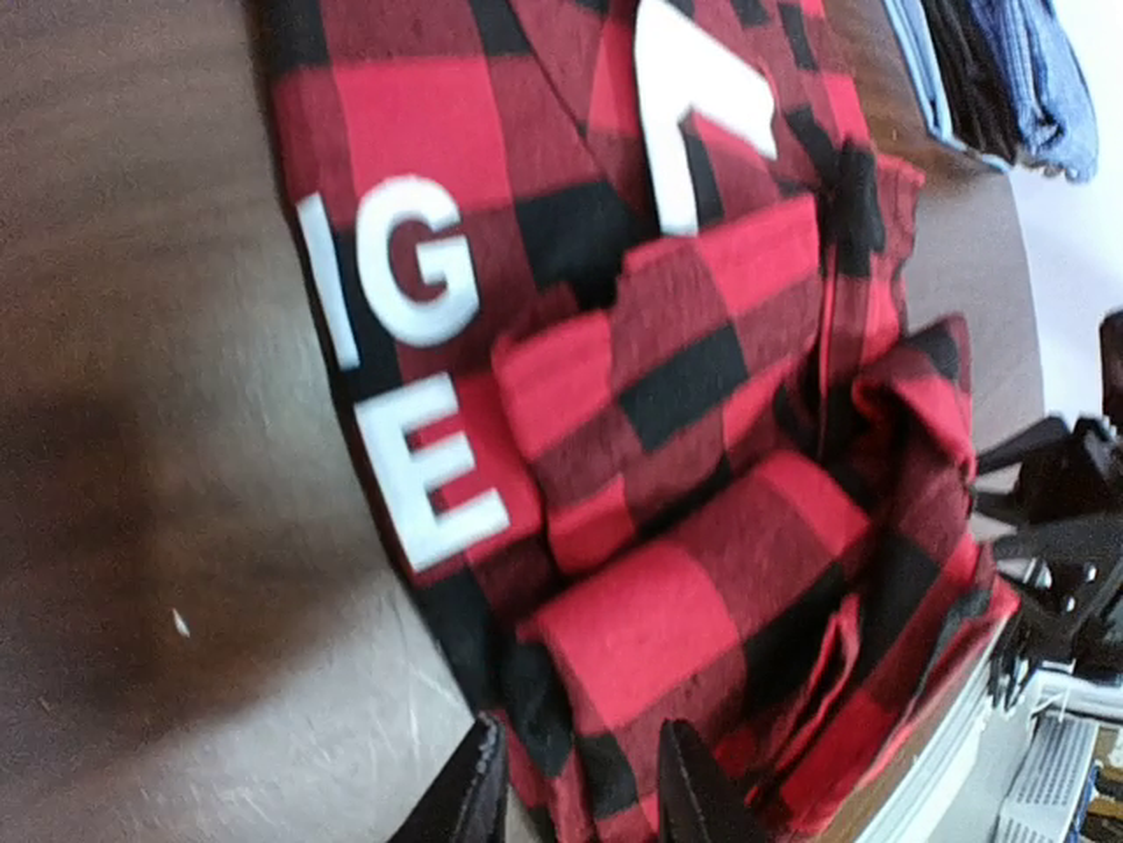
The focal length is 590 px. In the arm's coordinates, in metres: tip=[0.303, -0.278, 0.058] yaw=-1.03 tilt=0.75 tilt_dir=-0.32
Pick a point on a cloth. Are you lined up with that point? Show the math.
Cloth: pixel (1043, 95)
Spot straight below the gripper: (472, 670)
Gap right in the image ≈ 0.341 m
Gap up in the image ≈ 0.288 m
Image right, in the arm's axes = (cos(yaw), sin(yaw)) = (cos(-1.03), sin(-1.03)) = (0.515, -0.857)
Image up, in the arm's axes = (-sin(yaw), cos(yaw)) = (0.857, 0.515)
Move = gap right * image right + gap up * image up = 0.341 * (0.515, -0.857) + 0.288 * (0.857, 0.515) = (0.422, -0.144) m
New position = tip + move = (0.303, -0.278) + (0.422, -0.144) = (0.725, -0.422) m
Distance to move = sqrt(0.422^2 + (-0.144)^2) = 0.446 m
Lined up (within 0.02 m)? 0.446 >= 0.02, so no
